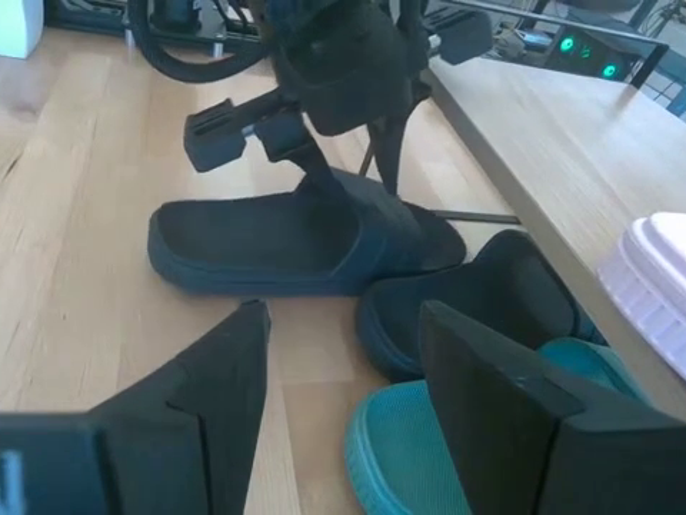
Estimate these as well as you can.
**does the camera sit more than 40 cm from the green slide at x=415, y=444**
Nope

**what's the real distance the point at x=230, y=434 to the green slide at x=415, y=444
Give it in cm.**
Approx. 19.6 cm

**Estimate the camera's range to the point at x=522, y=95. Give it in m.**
Approx. 0.288 m

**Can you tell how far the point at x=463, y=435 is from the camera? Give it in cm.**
Approx. 8.5 cm

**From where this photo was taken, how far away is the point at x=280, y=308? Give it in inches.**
Approx. 12.2 in

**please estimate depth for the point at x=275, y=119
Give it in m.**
Approx. 0.268 m

